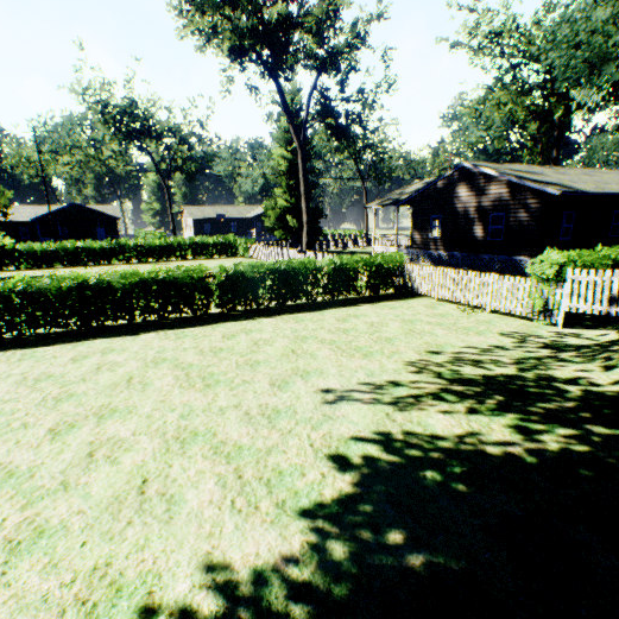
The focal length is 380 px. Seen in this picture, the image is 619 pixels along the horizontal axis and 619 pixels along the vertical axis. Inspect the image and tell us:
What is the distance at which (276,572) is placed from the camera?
11.6ft

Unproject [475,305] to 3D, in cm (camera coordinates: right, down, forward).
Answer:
(626, -9, 1467)

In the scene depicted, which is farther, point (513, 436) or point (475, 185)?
point (475, 185)

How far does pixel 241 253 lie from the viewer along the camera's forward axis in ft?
126

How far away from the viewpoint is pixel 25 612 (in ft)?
10.3

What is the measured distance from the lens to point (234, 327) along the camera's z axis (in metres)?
12.5

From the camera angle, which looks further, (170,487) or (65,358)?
(65,358)

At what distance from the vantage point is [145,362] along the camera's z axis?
366 inches

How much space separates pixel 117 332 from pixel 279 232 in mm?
29983

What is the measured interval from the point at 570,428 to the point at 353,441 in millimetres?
3541

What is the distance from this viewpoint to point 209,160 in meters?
55.2

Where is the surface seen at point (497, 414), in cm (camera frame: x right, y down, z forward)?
(325, 184, 663)

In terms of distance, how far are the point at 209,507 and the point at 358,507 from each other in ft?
5.85

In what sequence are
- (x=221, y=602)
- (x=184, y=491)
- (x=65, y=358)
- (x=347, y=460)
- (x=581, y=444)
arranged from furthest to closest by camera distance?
(x=65, y=358), (x=581, y=444), (x=347, y=460), (x=184, y=491), (x=221, y=602)

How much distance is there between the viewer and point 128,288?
12.4m

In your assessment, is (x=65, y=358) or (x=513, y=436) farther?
(x=65, y=358)

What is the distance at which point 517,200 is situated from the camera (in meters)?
22.7

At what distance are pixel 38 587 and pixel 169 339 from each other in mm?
8261

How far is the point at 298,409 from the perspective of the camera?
6.85m

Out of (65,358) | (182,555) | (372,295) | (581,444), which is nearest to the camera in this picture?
(182,555)

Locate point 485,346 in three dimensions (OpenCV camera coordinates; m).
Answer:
(4.66, 1.01, 10.26)

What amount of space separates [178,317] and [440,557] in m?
12.1

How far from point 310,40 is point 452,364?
26341mm
